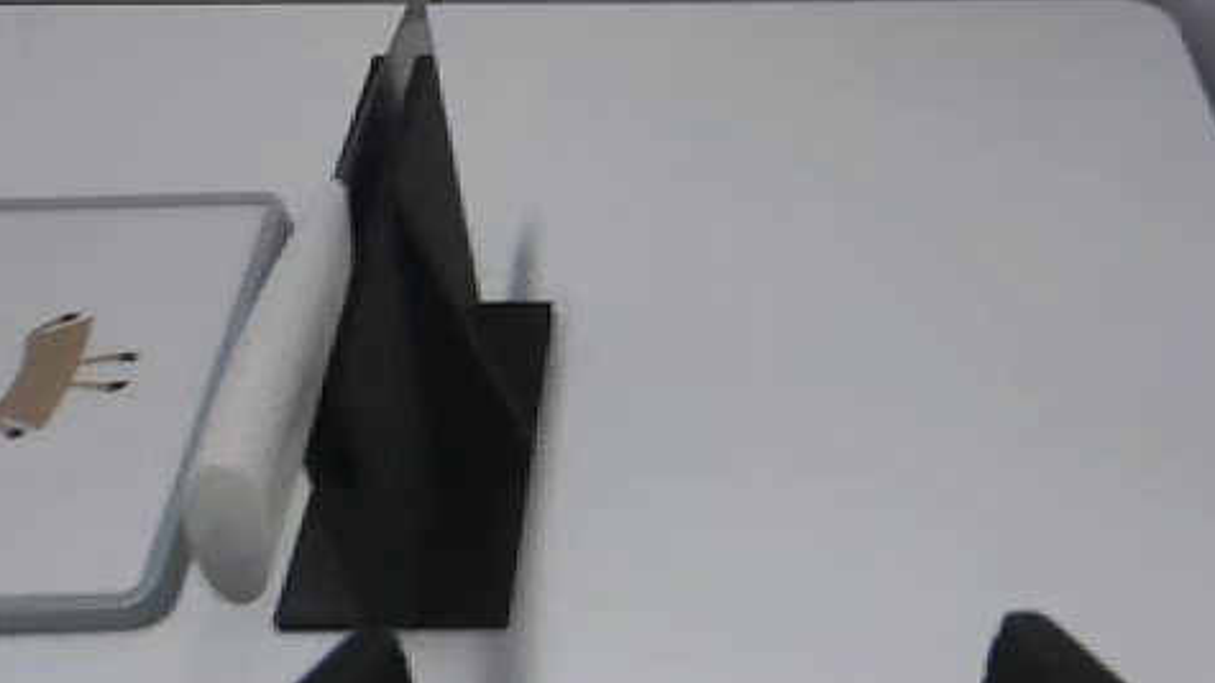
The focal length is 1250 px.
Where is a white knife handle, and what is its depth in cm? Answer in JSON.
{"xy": [259, 425], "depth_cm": 28.2}
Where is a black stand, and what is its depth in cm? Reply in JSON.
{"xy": [431, 408], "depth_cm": 42.7}
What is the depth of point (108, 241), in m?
0.541
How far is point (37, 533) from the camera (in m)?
0.441
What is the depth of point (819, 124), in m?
0.598
